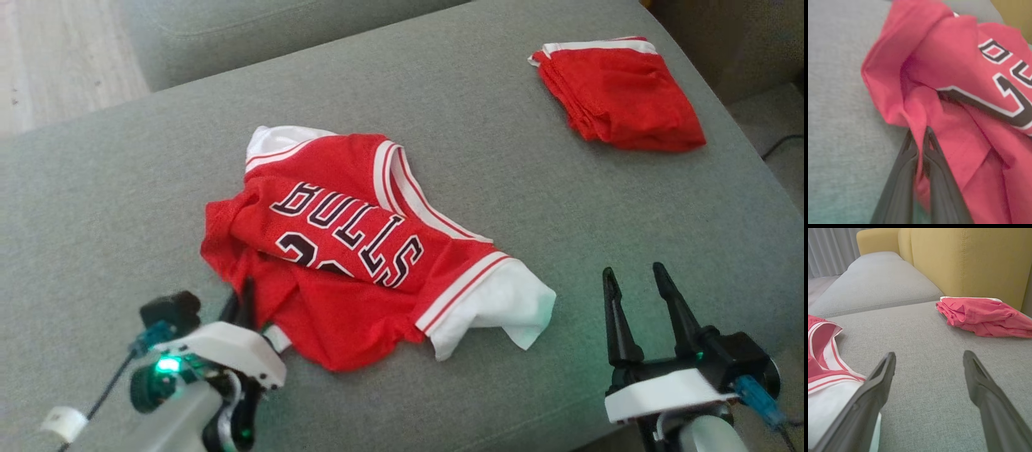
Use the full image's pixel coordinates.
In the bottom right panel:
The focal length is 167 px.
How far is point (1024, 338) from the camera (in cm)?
29.3
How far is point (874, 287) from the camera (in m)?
0.699
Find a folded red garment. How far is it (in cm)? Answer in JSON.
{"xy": [985, 317], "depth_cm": 27.4}
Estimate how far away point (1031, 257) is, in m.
0.616
